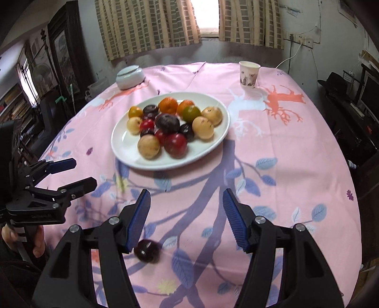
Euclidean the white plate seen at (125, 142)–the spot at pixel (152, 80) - 39.9cm
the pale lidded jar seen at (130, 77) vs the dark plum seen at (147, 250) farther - The pale lidded jar
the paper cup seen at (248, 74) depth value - 38.0cm
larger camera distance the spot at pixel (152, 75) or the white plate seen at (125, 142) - The spot at pixel (152, 75)
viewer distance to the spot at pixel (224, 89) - 43.2cm
